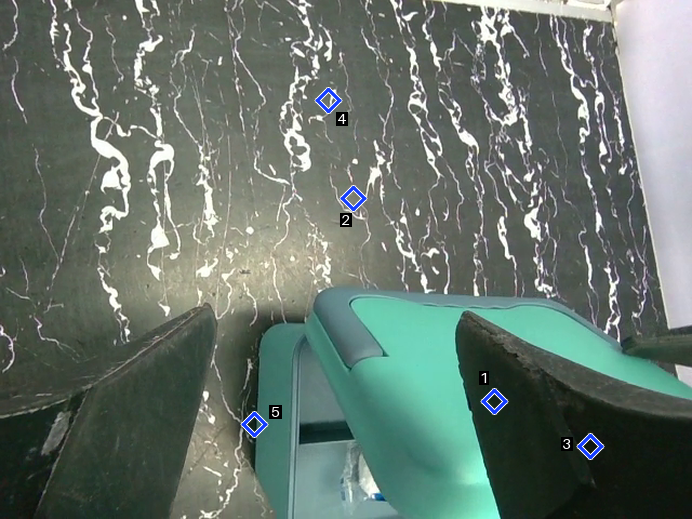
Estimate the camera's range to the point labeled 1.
0.109 m
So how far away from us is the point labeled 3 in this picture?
0.068 m
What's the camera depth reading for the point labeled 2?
0.443 m
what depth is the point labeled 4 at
0.443 m
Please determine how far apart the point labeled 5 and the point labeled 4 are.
0.330 m
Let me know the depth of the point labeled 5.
0.385 m
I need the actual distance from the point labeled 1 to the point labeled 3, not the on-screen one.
0.042 m
